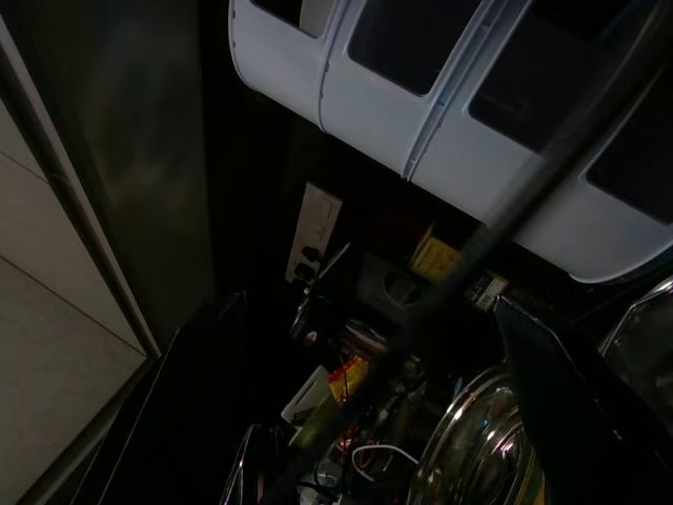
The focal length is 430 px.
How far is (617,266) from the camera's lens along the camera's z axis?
0.34 m

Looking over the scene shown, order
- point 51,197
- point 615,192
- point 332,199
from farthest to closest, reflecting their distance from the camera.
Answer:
point 332,199 → point 51,197 → point 615,192

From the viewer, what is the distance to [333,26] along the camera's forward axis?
0.35 meters

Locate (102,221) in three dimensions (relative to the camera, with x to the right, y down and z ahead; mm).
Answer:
(-307, -29, 562)

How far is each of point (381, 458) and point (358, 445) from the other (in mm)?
58

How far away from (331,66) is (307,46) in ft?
0.10

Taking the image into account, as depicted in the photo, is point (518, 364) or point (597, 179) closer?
point (518, 364)

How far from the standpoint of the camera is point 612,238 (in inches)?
13.10

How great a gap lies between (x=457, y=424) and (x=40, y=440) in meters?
1.00

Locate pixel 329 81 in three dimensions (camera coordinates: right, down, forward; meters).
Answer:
(-0.007, -0.138, 0.368)

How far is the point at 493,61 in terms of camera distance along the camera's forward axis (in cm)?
31.8

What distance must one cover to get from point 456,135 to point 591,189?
0.11 meters

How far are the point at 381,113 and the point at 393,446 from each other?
558mm

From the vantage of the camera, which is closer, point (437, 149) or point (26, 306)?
point (437, 149)

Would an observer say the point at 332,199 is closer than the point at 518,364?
No

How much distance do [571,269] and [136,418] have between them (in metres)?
0.40

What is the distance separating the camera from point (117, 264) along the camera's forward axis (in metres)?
0.63

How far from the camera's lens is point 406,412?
686 mm

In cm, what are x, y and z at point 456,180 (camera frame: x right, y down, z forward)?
(10.0, -5.3, 36.2)

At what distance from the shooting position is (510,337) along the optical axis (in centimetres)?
9.6

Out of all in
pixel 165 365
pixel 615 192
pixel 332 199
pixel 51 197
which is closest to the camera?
pixel 165 365

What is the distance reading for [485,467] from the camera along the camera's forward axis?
1.223 ft

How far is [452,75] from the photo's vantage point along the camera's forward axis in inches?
12.82
